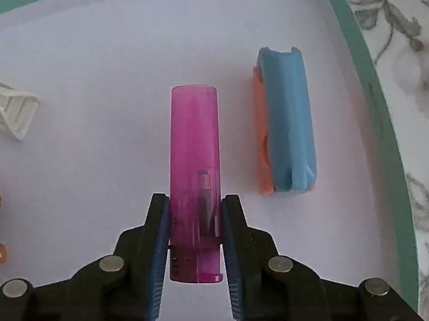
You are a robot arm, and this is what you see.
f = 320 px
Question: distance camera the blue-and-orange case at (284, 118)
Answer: I'd say 12.9 cm.

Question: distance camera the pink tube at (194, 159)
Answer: I'd say 12.1 cm.

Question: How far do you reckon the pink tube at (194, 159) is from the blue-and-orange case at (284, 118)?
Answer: Close to 4.2 cm.

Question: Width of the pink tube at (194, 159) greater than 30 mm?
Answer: no

